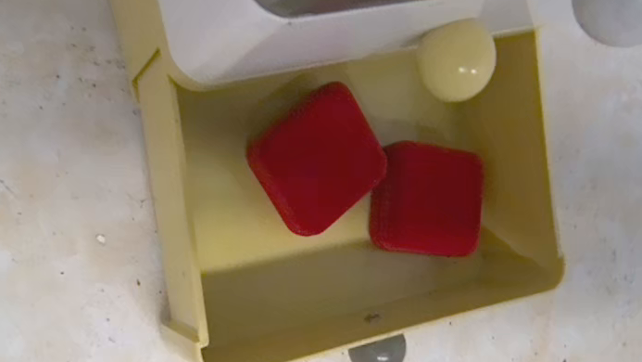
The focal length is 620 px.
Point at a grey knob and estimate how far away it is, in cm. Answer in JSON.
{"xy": [375, 358], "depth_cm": 32.0}
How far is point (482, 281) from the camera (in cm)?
33.9
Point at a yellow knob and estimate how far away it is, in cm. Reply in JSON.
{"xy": [457, 58], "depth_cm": 22.0}
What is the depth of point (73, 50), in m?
0.283
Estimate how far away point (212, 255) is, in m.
0.305
